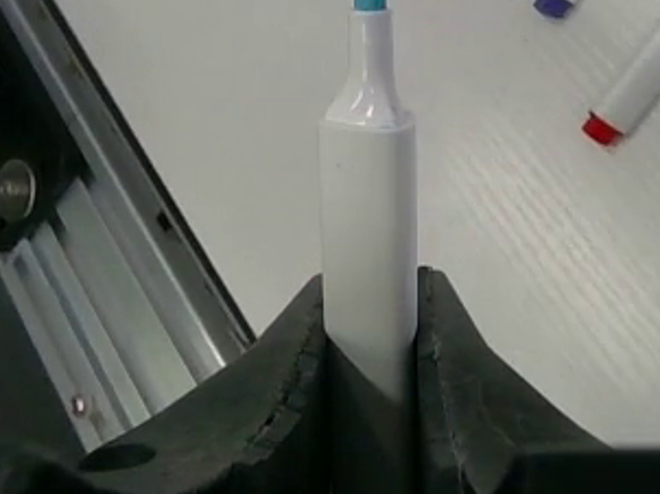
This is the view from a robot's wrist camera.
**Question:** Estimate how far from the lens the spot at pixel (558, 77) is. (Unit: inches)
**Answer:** 10.3

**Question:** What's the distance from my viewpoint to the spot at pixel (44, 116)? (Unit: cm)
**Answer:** 40.0

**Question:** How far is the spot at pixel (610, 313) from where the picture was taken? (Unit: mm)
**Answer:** 251

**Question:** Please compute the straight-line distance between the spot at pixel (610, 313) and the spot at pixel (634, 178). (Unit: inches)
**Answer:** 1.6

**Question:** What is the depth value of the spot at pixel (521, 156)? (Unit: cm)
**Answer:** 26.8

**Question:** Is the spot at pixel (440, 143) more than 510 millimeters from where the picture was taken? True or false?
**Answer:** False

